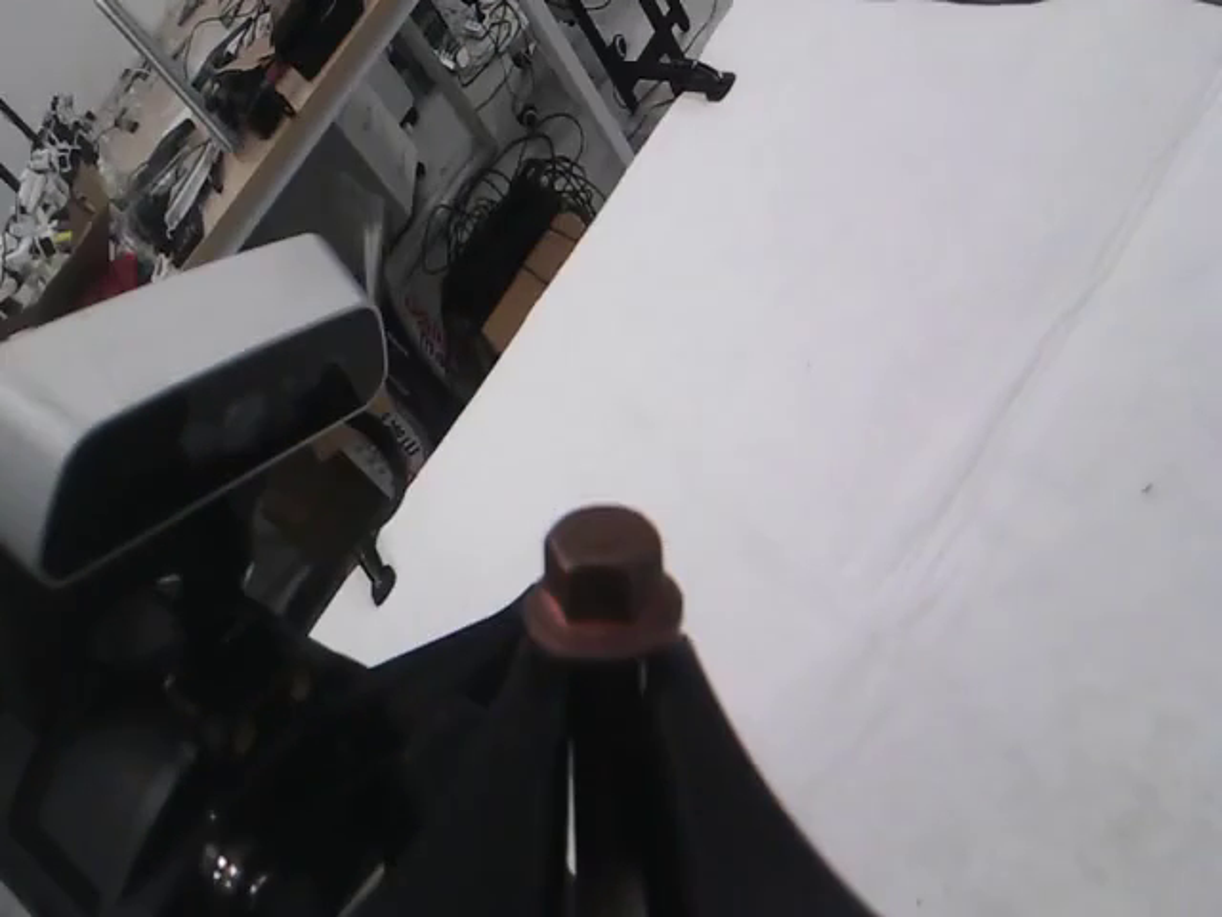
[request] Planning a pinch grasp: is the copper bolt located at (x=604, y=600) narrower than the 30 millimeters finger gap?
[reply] Yes.
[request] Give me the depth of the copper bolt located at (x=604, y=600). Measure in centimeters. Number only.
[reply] 10.2
